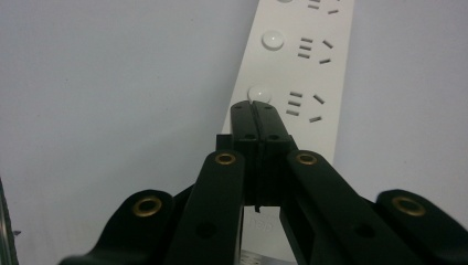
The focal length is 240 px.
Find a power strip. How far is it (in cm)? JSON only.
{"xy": [293, 66], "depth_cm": 16.0}
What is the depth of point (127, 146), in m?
0.17
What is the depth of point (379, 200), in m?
0.06
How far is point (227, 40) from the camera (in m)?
0.20
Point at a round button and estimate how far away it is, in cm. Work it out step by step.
Location: (272, 38)
Edge pixels: (262, 40), (284, 40)
Span in pixels = 284 - 262 = 22 px
Physical span ~ 1.5 cm
Depth = focal length * physical span / span in pixels = 240 * 1.5 / 22 = 16.4 cm
